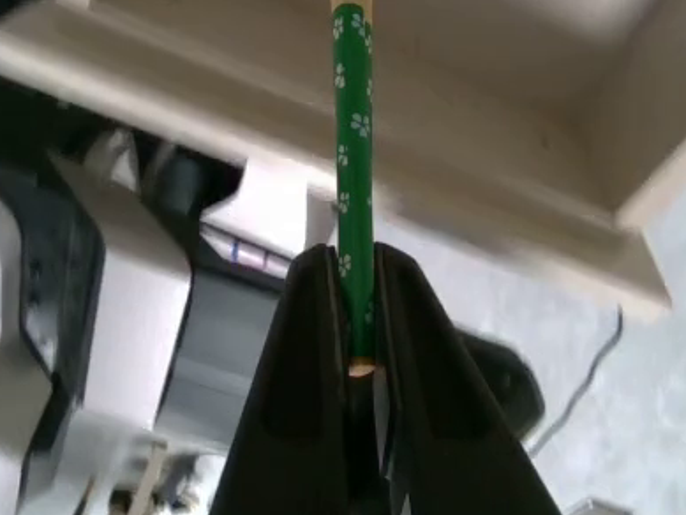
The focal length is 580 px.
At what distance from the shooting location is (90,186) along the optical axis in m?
0.324

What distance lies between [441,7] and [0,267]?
336mm

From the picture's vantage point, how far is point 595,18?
0.410m

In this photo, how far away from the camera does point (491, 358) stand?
1.106 ft

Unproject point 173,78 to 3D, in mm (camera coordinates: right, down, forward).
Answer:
(-91, -95, 305)

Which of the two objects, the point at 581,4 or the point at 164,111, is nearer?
the point at 164,111

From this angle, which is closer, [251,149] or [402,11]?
[251,149]

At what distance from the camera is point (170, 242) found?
0.313 m

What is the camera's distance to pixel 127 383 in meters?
0.339

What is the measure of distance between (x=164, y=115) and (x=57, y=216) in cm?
8.8

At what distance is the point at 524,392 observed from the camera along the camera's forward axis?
336mm

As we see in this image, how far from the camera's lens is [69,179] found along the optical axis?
1.053ft

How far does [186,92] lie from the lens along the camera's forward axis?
0.302 meters

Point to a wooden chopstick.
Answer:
[353, 120]

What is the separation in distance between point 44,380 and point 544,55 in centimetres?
42.1

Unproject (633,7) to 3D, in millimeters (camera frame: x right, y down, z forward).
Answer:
(195, -168, 403)

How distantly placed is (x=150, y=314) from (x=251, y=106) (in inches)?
5.00
